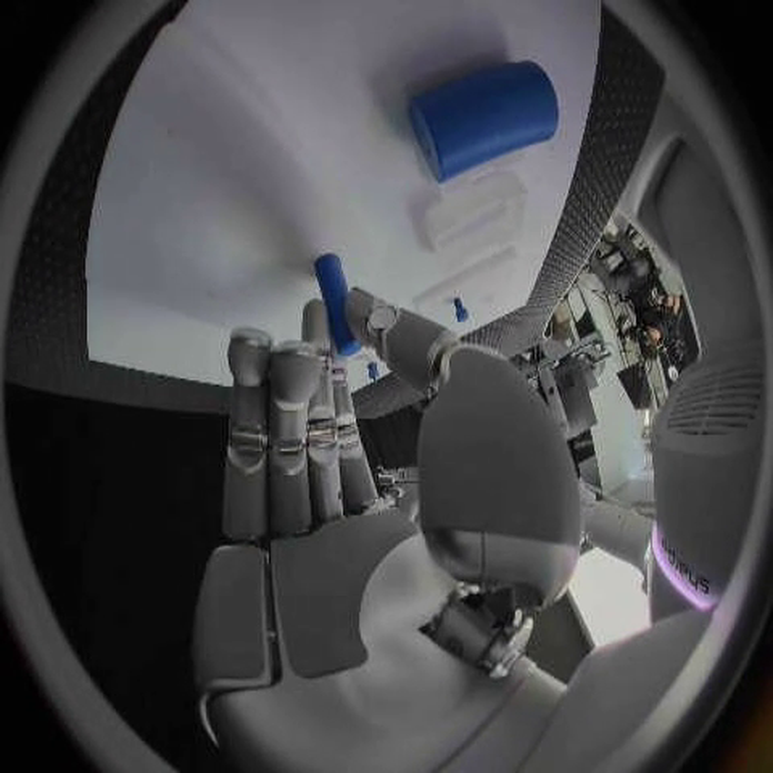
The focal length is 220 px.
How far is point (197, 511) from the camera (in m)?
0.239
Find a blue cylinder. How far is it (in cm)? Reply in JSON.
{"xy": [329, 269], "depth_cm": 11.3}
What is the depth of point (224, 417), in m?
0.323
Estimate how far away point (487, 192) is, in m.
0.112
